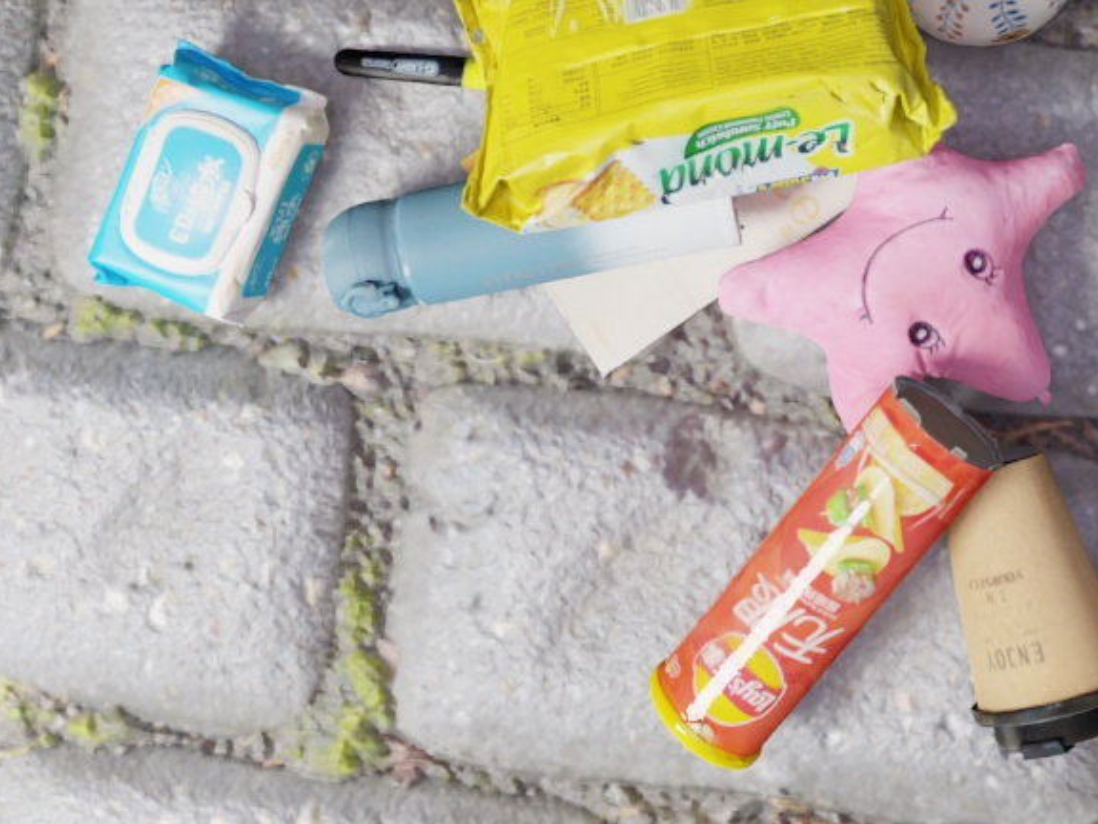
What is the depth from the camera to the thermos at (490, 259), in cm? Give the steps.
Edges: (325, 280), (732, 201)
Actual span across the line of sight ≈ 22.0 cm
Span in the image = √((732 − 325)² + (280 − 201)²) = 415 px
Focal length ≈ 1750 px
Depth = focal length × actual span ÷ span in the image = 1750 × 22.0 ÷ 415 = 92.8 cm
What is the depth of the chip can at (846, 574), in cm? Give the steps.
Edges: (957, 408), (680, 743)
Actual span across the line of sight ≈ 22.4 cm
Span in the image = √((957 − 680)² + (743 − 408)²) = 435 px
Depth = focal length × actual span ÷ span in the image = 1750 × 22.4 ÷ 435 = 90.1 cm
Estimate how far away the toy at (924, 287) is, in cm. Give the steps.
Edges: (719, 305), (1078, 153)
Actual span across the line of sight ≈ 20.6 cm
Span in the image = √((1078 − 719)² + (305 − 153)²) = 390 px
Depth = focal length × actual span ÷ span in the image = 1750 × 20.6 ÷ 390 = 92.4 cm
